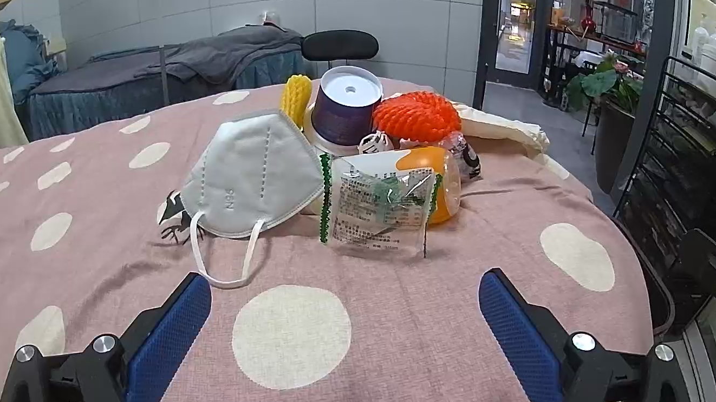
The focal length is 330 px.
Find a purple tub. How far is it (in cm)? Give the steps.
Pixel: (345, 111)
Edge pixels: (315, 97), (372, 113)
Size in pixels = √((372 − 315)² + (113 − 97)²) = 59 px
True size ≈ 5.9 cm
Distance = focal length × true size / size in pixels = 330 × 5.9 / 59 = 33.0 cm
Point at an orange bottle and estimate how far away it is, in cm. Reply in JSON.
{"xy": [440, 179], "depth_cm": 22.4}
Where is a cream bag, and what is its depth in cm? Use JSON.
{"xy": [502, 136], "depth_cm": 32.3}
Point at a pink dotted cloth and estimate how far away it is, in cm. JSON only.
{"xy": [291, 336], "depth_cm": 16.4}
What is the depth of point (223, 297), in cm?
18.8
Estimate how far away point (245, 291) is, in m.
0.193
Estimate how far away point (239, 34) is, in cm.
106.2
